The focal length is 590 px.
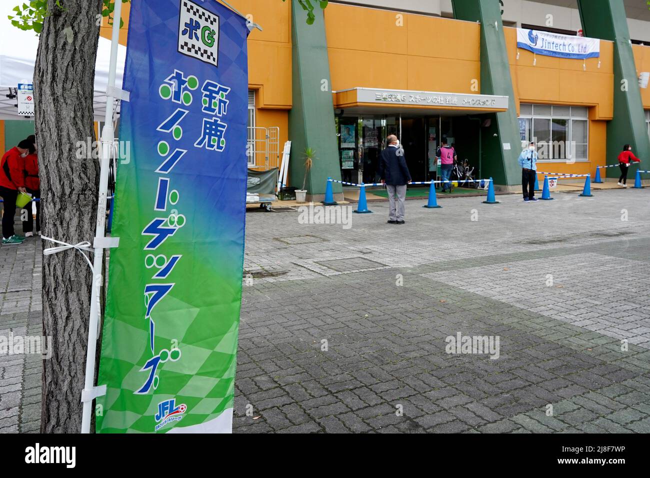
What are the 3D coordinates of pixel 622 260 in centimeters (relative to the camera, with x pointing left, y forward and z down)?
(-497, 991, 35)

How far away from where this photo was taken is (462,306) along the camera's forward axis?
7.17 meters

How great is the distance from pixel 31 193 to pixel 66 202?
10572 mm

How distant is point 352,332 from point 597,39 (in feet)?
89.9

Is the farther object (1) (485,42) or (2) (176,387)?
(1) (485,42)

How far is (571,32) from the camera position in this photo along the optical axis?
114ft

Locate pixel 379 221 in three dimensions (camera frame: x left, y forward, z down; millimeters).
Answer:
(-1407, 15273, -443)

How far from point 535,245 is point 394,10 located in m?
20.3

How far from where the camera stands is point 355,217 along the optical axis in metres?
16.2

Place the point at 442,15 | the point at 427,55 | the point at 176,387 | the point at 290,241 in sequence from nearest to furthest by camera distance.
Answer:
the point at 176,387 < the point at 290,241 < the point at 427,55 < the point at 442,15

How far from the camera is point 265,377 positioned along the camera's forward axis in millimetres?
5027

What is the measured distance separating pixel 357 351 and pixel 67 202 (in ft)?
10.9

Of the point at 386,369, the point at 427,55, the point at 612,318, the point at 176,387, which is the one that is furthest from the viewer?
the point at 427,55

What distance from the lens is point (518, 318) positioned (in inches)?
263

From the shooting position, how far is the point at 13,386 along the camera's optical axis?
4.82 metres

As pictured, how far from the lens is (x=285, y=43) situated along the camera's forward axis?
20.7m

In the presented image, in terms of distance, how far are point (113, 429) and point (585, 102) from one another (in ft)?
96.6

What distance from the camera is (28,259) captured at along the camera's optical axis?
399 inches

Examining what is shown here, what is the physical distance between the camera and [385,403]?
448 centimetres

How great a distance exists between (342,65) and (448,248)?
40.1 ft

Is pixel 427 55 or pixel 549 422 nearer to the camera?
pixel 549 422

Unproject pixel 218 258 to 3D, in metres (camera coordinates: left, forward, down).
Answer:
(0.60, 3.34, 0.11)
